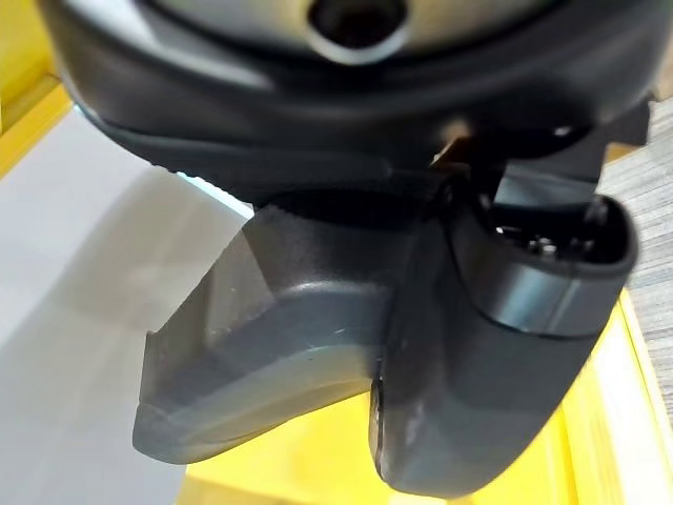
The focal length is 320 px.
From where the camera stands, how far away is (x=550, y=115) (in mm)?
49

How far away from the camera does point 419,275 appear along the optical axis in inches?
2.81

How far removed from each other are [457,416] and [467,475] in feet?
0.08

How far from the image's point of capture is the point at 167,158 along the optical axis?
5.9 cm

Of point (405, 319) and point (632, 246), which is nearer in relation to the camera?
point (632, 246)

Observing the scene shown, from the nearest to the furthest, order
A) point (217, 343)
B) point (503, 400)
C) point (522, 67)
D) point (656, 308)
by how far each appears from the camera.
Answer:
1. point (522, 67)
2. point (503, 400)
3. point (217, 343)
4. point (656, 308)

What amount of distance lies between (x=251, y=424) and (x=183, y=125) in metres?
0.11

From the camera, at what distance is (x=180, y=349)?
0.367 ft

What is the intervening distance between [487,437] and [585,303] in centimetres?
3.7

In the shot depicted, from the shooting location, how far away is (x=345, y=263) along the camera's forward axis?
78 millimetres

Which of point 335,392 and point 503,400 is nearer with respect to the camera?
point 503,400

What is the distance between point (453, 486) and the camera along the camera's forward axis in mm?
85

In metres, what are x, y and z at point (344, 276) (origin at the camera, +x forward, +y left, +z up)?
(0.078, 0.002, -0.002)

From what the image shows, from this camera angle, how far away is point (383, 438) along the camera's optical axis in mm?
90

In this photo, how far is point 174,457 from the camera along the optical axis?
0.15m

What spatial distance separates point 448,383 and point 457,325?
13mm

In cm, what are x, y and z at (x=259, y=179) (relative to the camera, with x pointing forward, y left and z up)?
(6.3, 1.8, 1.8)

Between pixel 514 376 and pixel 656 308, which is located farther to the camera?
pixel 656 308

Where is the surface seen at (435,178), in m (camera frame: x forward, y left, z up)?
(0.068, -0.018, 0.020)

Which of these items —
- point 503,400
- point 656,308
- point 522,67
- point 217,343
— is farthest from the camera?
point 656,308

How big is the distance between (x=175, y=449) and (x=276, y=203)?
130 mm

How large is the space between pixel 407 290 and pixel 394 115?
0.129 ft

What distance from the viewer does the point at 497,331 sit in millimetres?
58
